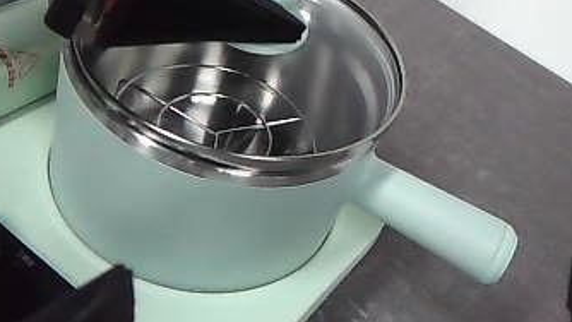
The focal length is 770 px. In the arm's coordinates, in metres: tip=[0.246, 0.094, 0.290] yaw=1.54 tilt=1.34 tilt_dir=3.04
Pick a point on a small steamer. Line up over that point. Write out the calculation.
Small steamer: pixel (190, 209)
Where the gripper would land: below the image
Error right in the image ≈ -0.027 m
Error up in the image ≈ 0.158 m
Image right, in the arm's axes = (cos(yaw), sin(yaw)) = (cos(1.54), sin(1.54)) = (0.031, 1.000)
Image up, in the arm's axes = (-sin(yaw), cos(yaw)) = (-1.000, 0.031)
Move = error right · image right + error up · image up = -0.027 · (0.031, 1.000) + 0.158 · (-1.000, 0.031) = (-0.159, -0.022) m
Target = tip + move = (0.246, 0.094) + (-0.159, -0.022) = (0.087, 0.072) m
Length of the move = √((-0.159)² + (-0.022)²) = 0.161 m
Lined up before moving (within 0.02 m)? 0.161 ≥ 0.02, so no
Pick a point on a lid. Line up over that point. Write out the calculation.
Lid: pixel (372, 62)
Where the gripper would land: below the image
Error right in the image ≈ 0.044 m
Error up in the image ≈ 0.252 m
Image right, in the arm's axes = (cos(yaw), sin(yaw)) = (cos(1.54), sin(1.54)) = (0.031, 1.000)
Image up, in the arm's axes = (-sin(yaw), cos(yaw)) = (-1.000, 0.031)
Move = error right · image right + error up · image up = 0.044 · (0.031, 1.000) + 0.252 · (-1.000, 0.031) = (-0.251, 0.052) m
Target = tip + move = (0.246, 0.094) + (-0.251, 0.052) = (-0.005, 0.146) m
Length of the move = √((-0.251)² + 0.052²) = 0.256 m
Lined up before moving (within 0.02 m)? 0.256 ≥ 0.02, so no
